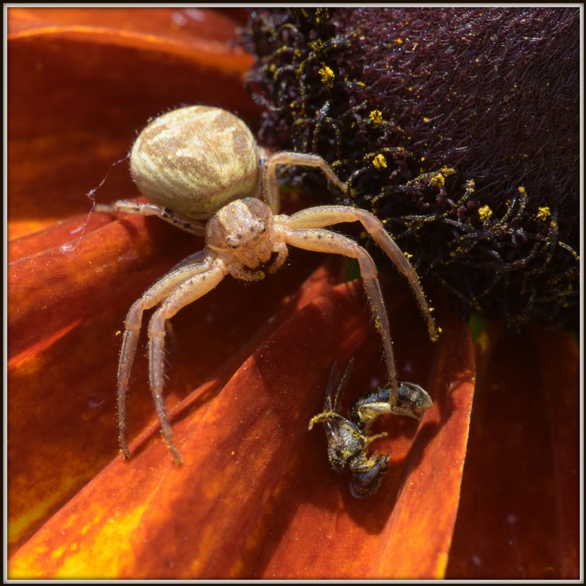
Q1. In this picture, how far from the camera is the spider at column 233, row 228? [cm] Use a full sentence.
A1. The estimated depth of the spider at column 233, row 228 from the camera is 3.8 cm.

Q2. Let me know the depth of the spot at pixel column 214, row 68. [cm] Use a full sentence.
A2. Looking through the camera, the spot at pixel column 214, row 68 is about 4.4 cm away.

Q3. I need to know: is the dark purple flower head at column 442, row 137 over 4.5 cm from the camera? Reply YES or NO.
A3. NO.

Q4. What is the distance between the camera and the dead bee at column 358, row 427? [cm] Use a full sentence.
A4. In this image, the depth of the dead bee at column 358, row 427 is roughly 3.5 cm.

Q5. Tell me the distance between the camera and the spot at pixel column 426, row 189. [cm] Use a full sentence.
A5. Seen from the camera, the spot at pixel column 426, row 189 lies at a depth of 3.6 cm.

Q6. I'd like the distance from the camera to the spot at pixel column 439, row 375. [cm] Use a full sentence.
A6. The spot at pixel column 439, row 375 sits 3.6 cm from the camera.

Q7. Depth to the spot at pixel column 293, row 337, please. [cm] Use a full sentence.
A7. The spot at pixel column 293, row 337 lies at roughly 3.5 cm from the camera.

